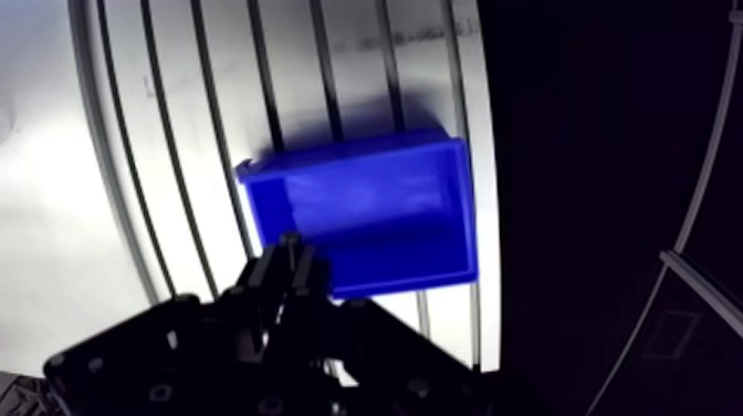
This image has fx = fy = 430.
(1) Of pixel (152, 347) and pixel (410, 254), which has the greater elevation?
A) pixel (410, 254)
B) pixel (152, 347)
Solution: B
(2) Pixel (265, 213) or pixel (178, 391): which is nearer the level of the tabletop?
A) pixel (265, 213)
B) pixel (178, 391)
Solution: A
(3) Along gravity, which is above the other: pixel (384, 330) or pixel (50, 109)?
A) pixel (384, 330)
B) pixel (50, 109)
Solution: A
